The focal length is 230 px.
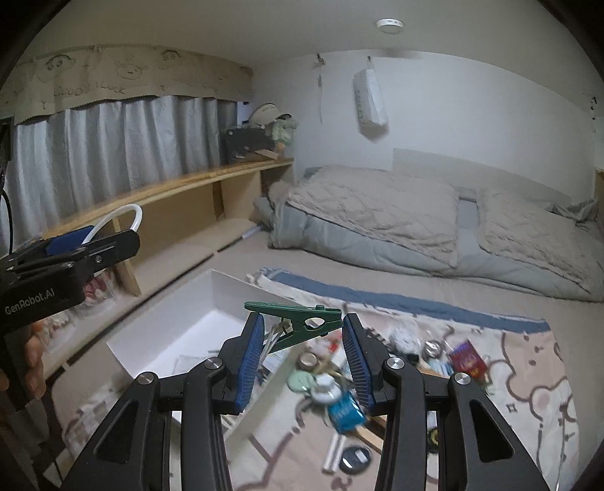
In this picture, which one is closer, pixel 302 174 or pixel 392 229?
pixel 392 229

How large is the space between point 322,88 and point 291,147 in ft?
1.288

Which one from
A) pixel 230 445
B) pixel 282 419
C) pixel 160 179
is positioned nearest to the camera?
pixel 230 445

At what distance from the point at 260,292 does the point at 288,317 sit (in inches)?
14.63

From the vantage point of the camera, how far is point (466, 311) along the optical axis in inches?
20.60

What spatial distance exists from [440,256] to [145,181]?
3.892 ft

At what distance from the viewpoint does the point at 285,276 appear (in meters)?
0.718

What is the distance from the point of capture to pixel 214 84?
2.956 feet

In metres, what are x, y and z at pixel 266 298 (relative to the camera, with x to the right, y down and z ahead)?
(-0.077, 0.081, 0.477)

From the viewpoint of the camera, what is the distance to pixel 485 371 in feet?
0.994

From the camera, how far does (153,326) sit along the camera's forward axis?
0.378 meters

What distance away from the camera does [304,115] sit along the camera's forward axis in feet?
3.693

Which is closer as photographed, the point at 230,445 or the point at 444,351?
the point at 230,445

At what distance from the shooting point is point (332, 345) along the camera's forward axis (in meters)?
0.472

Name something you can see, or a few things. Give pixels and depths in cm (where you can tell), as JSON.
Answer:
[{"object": "ring", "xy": [130, 212]}, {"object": "green clip", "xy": [298, 312], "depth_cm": 11.7}, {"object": "printed mat", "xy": [529, 397]}]

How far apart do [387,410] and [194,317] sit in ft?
1.726

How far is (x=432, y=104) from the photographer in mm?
828

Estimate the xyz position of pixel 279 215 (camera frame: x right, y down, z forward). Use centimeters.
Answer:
(-9.3, -16.8, 88.5)
